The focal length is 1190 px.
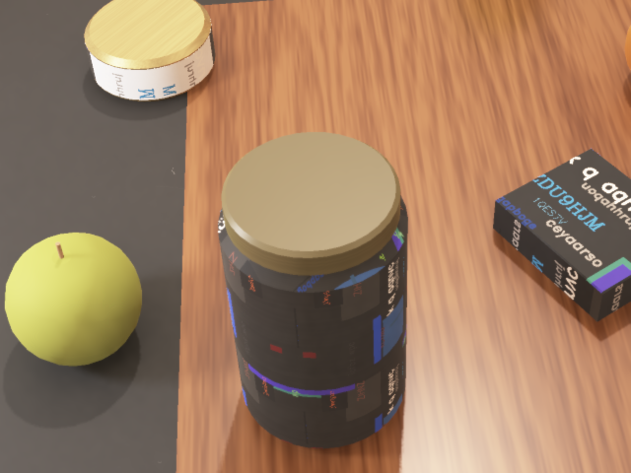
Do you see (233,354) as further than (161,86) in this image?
No

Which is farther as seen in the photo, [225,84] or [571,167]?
[225,84]

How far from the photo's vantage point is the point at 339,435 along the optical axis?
1.924 ft

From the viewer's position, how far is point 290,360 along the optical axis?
0.545 meters

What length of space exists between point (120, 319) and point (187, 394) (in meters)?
0.054

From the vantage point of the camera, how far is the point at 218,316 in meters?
0.663

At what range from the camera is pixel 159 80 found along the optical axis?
0.778 meters

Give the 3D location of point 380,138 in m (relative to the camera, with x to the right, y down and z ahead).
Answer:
(0.041, -0.062, 0.759)

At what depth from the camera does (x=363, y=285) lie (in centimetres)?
51.3

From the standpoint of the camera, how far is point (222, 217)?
0.538 metres

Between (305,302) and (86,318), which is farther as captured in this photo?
(86,318)

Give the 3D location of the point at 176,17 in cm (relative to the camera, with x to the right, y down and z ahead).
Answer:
(-9.3, -14.7, 79.9)

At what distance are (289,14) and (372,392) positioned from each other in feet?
1.212

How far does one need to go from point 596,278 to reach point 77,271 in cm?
27.3

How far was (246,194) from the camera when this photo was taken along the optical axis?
52.2 centimetres

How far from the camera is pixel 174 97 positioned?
795 millimetres

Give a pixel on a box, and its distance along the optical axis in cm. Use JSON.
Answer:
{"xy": [575, 231], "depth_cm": 66.2}

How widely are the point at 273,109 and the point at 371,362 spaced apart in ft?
0.898
